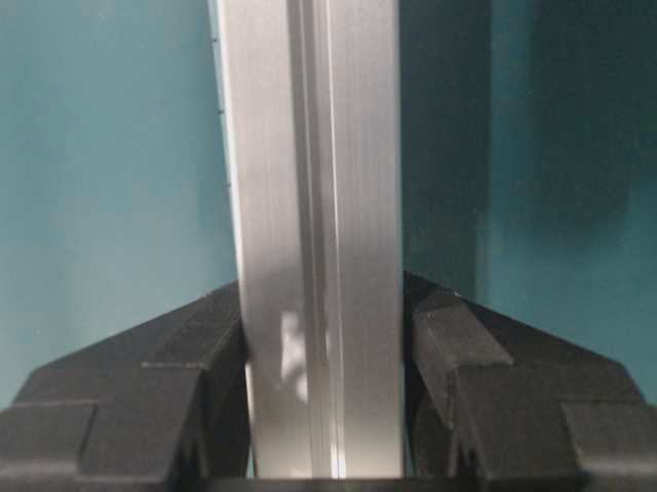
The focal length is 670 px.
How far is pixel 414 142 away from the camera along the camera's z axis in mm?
177

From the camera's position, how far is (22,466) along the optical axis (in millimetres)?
70

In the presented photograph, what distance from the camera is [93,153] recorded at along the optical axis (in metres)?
0.183

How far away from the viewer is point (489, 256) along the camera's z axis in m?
0.185

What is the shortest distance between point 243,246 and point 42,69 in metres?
0.102

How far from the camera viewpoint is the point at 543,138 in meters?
0.174

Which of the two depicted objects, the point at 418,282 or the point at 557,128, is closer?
the point at 418,282

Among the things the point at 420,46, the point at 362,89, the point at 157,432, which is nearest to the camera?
the point at 157,432

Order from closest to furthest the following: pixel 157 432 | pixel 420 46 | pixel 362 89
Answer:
1. pixel 157 432
2. pixel 362 89
3. pixel 420 46

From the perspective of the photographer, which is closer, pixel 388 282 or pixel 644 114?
pixel 388 282

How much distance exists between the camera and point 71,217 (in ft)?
0.622

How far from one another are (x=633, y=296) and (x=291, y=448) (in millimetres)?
116

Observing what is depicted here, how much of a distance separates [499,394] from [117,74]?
138 millimetres

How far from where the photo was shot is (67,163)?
7.27 inches

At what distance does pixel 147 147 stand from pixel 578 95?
114 millimetres

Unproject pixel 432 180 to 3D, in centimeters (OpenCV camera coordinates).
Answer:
(2.9, -2.0, 18.0)

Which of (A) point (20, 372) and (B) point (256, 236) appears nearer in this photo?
(B) point (256, 236)

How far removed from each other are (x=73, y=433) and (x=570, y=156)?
0.144 meters

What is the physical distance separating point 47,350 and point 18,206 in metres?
0.045

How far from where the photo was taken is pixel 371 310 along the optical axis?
11.5 cm

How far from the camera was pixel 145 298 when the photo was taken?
0.641ft

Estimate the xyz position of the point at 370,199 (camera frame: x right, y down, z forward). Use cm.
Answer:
(0.8, -0.9, 11.1)

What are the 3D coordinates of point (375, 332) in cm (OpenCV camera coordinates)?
(0.9, 1.3, 11.5)
